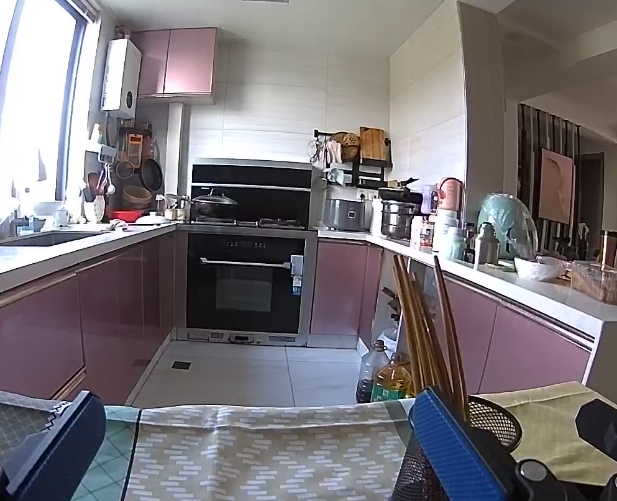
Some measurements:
Q1. From where the camera stands, is pixel (542, 434) or pixel (566, 349) closer?
A1. Pixel (542, 434) is the nearer one.

Q2. hey which is further back, pixel (505, 267) or pixel (28, 456)
A2. It's pixel (505, 267).

Q3. Between pixel (542, 434) and pixel (237, 486), what's the distance? A rough figure will do.
A3. Somewhere around 365 millimetres.

Q4. Measure pixel (352, 328) to pixel (28, 456), straight line. A rough figure will do.
A4. About 2613 millimetres apart.

Q5. What depth would a depth sensor at the camera report for pixel (352, 328)? A rough figure will do.
A5. Close to 2599 millimetres.

Q6. What's the z-distance of pixel (378, 376) from the camera? A rough figure will do.
A6. 1655 millimetres or so.

